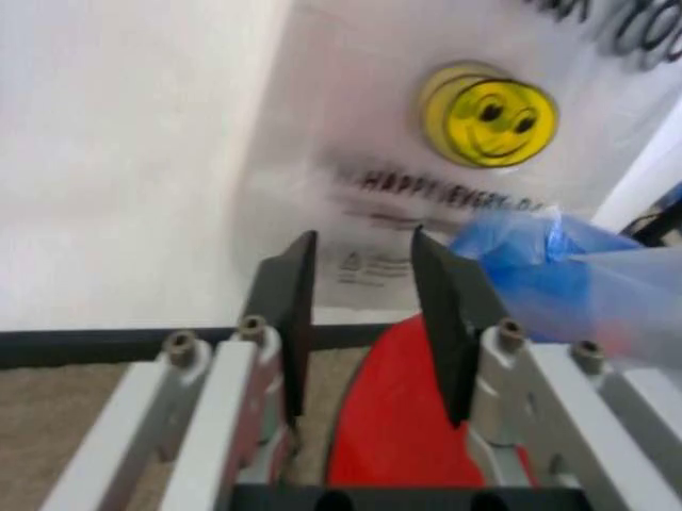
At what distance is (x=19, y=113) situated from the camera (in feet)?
0.691

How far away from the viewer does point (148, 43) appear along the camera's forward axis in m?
0.205

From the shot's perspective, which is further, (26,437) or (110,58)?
(26,437)

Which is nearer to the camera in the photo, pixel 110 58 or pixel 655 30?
pixel 110 58

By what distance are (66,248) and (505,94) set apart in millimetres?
368

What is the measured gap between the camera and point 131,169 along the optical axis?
10.06 inches

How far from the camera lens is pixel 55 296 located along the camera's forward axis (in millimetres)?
320

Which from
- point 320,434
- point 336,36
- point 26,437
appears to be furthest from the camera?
point 320,434

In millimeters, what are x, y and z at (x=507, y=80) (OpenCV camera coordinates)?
(126, -98, 255)

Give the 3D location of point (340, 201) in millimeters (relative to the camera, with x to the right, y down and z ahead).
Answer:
(1, -34, 281)

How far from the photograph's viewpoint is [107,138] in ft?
0.772

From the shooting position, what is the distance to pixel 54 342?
36.0 centimetres

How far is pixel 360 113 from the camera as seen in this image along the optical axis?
0.793ft

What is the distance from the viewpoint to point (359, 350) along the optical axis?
586 mm

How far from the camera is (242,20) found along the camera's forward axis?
0.693 ft

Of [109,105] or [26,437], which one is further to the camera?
[26,437]

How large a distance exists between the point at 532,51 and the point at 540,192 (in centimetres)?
12.4

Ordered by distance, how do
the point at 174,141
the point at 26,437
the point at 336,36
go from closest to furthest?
the point at 336,36 < the point at 174,141 < the point at 26,437

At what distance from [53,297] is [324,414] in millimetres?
345

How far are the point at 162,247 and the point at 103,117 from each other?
11.0cm

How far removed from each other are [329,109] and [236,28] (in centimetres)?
6.9

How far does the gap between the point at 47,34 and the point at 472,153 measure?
294mm

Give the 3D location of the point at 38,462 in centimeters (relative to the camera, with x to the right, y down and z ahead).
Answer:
(-29.8, 15.4, 34.0)
